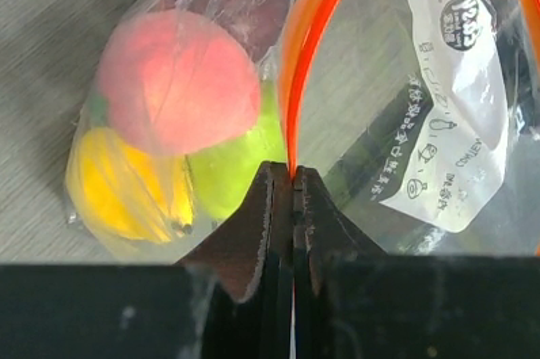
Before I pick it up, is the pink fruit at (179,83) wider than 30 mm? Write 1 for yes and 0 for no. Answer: 1
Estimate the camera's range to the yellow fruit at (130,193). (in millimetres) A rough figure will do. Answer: About 267 mm.
